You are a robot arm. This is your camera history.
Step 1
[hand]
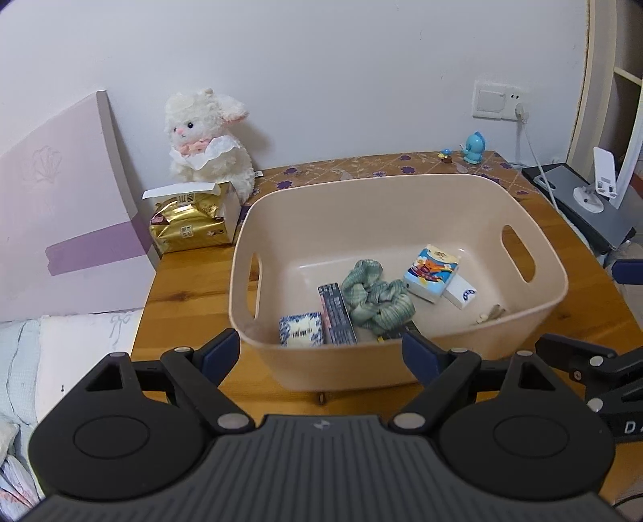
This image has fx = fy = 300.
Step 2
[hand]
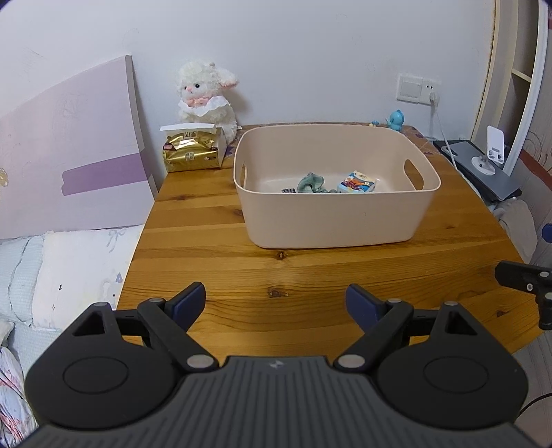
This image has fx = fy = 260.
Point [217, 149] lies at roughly 54.8 centimetres from the camera.
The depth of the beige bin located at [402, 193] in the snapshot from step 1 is 34.9 centimetres.
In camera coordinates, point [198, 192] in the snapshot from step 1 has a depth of 41.1 centimetres.
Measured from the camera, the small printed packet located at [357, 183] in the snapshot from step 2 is 44.6 centimetres away.
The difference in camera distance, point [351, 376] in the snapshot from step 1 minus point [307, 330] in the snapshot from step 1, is -7.7 centimetres.
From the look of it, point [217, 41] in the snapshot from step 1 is 42.4 centimetres from the camera.
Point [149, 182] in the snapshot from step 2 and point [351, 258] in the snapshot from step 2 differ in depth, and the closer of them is point [351, 258] in the snapshot from step 2.
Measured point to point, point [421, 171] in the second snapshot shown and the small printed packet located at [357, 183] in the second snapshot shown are 12.0 centimetres apart.
